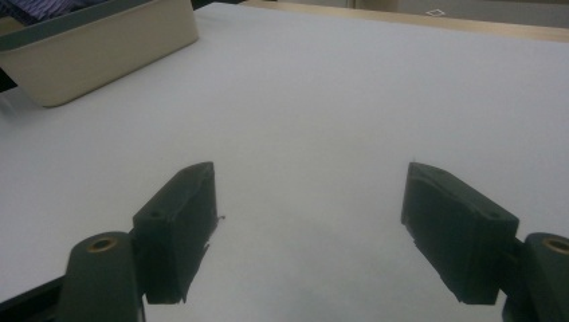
What depth would a depth sensor at the camera report for the white table at 376,86?
Options: 0.30 m | 0.64 m | 1.36 m | 0.14 m
Answer: 0.30 m
I want to know how far the surface at 38,200 is from the camera.
Options: 0.24 m | 0.40 m | 0.64 m
Answer: 0.24 m
Tell me if the surface at 255,197 is farther away than the surface at 475,282.
Options: No | Yes
Answer: Yes
Guess how far the surface at 273,189 is from the lens.
Options: 0.22 m | 0.46 m
Answer: 0.22 m
Which one is deeper in the image, the surface at 38,85 or the surface at 454,218?
Options: the surface at 454,218 | the surface at 38,85
Answer: the surface at 38,85
Is the surface at 312,26 less than 0.7 m out from the lens?
Options: No | Yes
Answer: Yes
Quick check: how far is the white table at 376,86 from the surface at 255,197?
Options: 0.09 m | 0.18 m
Answer: 0.18 m
